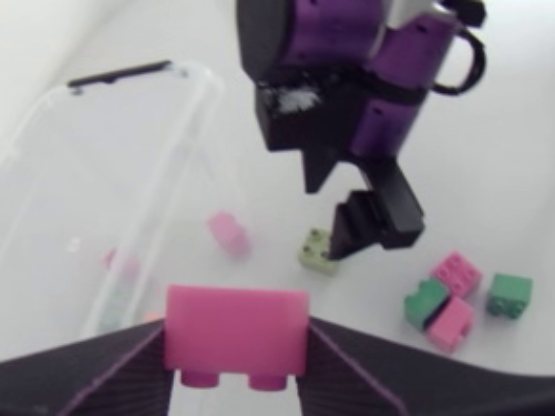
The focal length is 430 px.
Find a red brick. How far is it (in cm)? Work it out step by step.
Position in the image: (237, 338)
Endpoints: (234, 373), (238, 289)
Size in the image = sqrt((238 - 234)^2 + (373 - 289)^2) = 84 px
Physical size ≈ 2.0 cm
Depth = focal length * physical size / size in the image = 430 * 2.0 / 84 = 10.2 cm
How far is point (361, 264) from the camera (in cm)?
35.3
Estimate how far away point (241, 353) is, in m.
0.10
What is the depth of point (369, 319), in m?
0.33
